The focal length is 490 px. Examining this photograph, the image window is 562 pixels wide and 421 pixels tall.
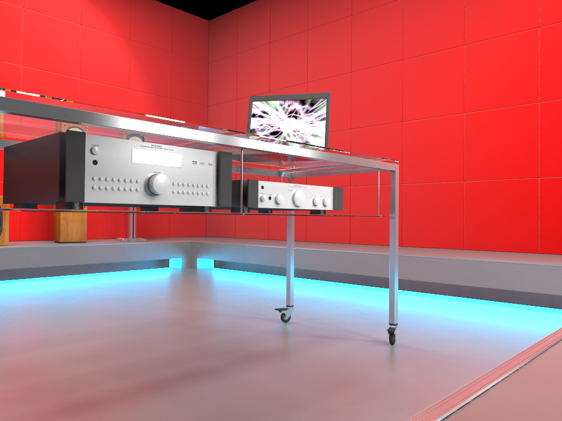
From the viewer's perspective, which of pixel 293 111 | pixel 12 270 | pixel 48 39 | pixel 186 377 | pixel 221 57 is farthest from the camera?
pixel 221 57

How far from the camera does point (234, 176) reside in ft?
17.3

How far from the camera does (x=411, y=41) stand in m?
3.86

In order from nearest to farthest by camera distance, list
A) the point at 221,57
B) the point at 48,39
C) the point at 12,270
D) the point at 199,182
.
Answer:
1. the point at 199,182
2. the point at 12,270
3. the point at 48,39
4. the point at 221,57

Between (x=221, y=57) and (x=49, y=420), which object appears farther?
(x=221, y=57)

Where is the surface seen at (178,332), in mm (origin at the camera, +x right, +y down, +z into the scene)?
(-417, 495, 1973)

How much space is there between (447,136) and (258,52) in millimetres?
2308

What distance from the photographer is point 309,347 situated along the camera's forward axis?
5.77 ft

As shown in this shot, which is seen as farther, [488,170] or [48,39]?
[48,39]

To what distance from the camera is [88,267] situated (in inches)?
156

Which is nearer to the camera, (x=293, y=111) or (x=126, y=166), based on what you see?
(x=126, y=166)

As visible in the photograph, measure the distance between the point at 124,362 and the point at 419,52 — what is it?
10.7 feet

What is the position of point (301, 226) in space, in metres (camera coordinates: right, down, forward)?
(0.19, 0.15, 4.61)

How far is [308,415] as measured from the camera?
1.15 meters

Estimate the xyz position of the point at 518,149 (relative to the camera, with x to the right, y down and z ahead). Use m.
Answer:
(1.61, -0.41, 3.30)

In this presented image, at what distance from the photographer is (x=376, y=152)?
406 centimetres

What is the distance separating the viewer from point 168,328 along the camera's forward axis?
6.73 ft

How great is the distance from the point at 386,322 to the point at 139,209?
3.40 metres

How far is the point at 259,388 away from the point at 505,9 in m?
3.22

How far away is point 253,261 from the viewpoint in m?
3.90

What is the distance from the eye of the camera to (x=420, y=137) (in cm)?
379

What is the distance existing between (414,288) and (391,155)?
1.25 m

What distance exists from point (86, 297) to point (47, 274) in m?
1.14
